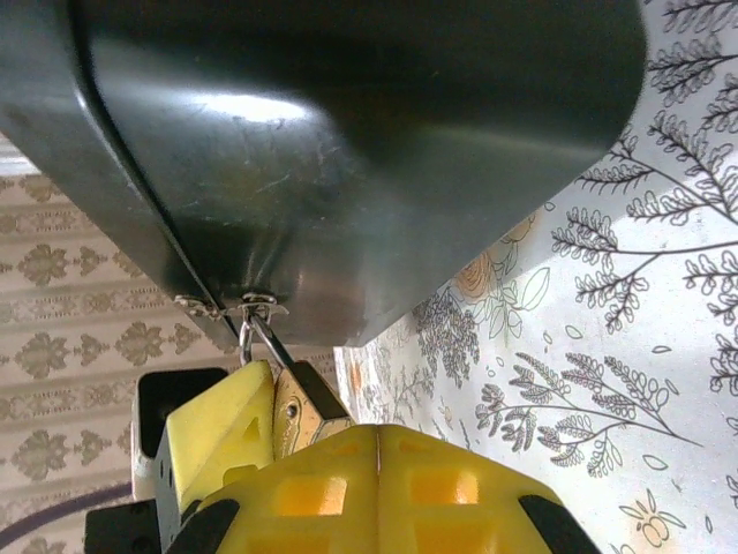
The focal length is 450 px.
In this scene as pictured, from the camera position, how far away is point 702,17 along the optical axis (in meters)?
0.082

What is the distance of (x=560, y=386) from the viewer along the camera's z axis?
135 mm

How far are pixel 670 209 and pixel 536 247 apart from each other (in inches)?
1.94

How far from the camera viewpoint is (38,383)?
65.6 centimetres

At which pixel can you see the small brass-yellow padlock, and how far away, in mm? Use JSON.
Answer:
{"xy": [290, 413], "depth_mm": 116}

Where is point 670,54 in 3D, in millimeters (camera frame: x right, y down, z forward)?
(59, -44, 88)

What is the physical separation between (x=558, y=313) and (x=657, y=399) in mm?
37

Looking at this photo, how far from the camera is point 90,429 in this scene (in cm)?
65.3

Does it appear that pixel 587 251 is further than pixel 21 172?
No

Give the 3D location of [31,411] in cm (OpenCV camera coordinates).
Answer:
(-49.4, 19.5, 64.5)

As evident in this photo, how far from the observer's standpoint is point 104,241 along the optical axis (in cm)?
72.4

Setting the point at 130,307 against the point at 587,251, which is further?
the point at 130,307

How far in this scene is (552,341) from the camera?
13.7 centimetres

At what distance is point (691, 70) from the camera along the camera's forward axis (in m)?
0.085

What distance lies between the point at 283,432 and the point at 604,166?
105 millimetres

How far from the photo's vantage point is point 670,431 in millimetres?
98

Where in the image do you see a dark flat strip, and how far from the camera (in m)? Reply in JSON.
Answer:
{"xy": [306, 379], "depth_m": 0.118}

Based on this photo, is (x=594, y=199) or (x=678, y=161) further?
(x=594, y=199)

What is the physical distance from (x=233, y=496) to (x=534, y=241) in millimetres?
113
